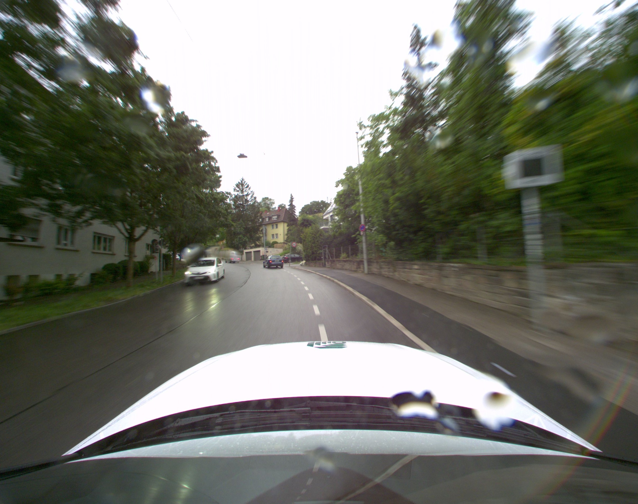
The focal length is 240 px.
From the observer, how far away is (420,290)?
7.84 metres

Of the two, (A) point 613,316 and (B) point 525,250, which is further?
(B) point 525,250

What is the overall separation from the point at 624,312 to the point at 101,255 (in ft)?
78.4

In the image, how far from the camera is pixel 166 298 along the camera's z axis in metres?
9.84

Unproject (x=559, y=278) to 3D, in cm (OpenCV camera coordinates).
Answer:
(410, 48, 415)

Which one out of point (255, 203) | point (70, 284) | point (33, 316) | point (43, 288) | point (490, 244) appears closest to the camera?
point (490, 244)

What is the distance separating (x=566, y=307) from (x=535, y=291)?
462 millimetres

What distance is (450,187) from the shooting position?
20.0 feet

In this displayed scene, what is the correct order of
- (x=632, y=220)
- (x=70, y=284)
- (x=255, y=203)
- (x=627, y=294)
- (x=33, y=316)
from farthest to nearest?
1. (x=255, y=203)
2. (x=70, y=284)
3. (x=33, y=316)
4. (x=632, y=220)
5. (x=627, y=294)

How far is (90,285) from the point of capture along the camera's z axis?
49.7 feet

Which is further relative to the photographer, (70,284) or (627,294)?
(70,284)

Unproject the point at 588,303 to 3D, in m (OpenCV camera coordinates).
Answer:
(4.44, 0.87, 3.99)

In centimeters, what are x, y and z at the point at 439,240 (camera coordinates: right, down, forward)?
(386, -34, 794)

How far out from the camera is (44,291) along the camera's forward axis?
11.5 m

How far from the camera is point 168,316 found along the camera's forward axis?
6.33 meters

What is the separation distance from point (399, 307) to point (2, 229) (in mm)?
13267

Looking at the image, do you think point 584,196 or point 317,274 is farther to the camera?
point 317,274

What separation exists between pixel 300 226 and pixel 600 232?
212 ft

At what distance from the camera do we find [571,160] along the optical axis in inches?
166

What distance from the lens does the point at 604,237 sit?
166 inches

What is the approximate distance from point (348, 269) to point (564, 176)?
14.1 metres

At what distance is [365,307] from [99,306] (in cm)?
969

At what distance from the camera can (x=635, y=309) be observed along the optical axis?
382 centimetres
